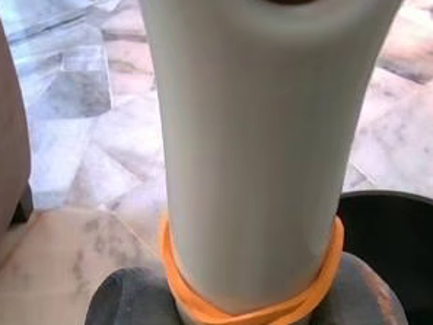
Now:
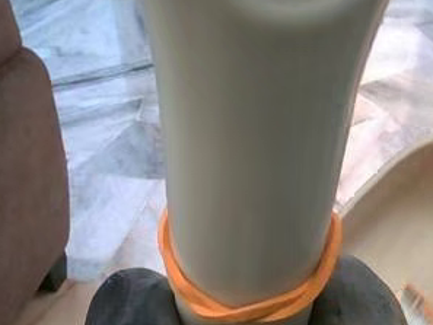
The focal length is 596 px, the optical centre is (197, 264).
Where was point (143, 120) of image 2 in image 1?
[68, 70]
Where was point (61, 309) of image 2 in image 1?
[34, 236]
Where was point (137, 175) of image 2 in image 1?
[75, 116]
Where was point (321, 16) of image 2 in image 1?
moved
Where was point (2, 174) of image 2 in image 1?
out of view
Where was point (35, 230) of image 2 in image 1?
[8, 152]
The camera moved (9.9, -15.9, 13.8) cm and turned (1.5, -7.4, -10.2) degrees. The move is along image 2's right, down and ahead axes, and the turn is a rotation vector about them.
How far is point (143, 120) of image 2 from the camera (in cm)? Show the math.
In image 1: (68, 70)
Lens distortion: small
Corrected for the turn = (68, 70) rotated by (-1.5, 7.4, 10.2) degrees = (181, 77)
Parallax in y = 77 - 120 = -43 px
Pixels from centre = 77 - 264 = -187 px
Depth = (focal length * move down - pixels from centre * move ahead) / parallax = (596 * (-15.9) - (-187) * 13.8) / (-43) = (-9476.4 - (-2580.6)) / (-43) = -6895.8 / (-43) = 160.4 cm
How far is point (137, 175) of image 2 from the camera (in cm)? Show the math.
In image 1: (75, 116)
Lens distortion: small
Corrected for the turn = (75, 116) rotated by (-1.5, 7.4, 10.2) degrees = (180, 122)
Parallax in y = 122 - 175 = -53 px
Pixels from centre = 122 - 264 = -142 px
Depth = (focal length * move down - pixels from centre * move ahead) / parallax = (596 * (-15.9) - (-142) * 13.8) / (-53) = (-9476.4 - (-1959.6)) / (-53) = -7516.8 / (-53) = 141.8 cm
